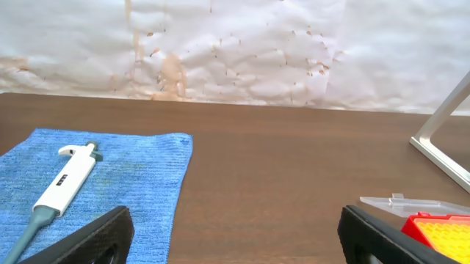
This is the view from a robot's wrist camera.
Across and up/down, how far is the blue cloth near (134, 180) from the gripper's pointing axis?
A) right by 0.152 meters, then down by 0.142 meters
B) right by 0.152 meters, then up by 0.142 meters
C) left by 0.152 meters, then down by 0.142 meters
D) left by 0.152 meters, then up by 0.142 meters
C
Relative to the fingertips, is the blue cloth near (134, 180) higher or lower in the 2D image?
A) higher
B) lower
A
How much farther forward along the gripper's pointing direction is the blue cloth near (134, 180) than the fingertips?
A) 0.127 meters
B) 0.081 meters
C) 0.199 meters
C
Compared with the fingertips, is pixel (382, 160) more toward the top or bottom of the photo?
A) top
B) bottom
A
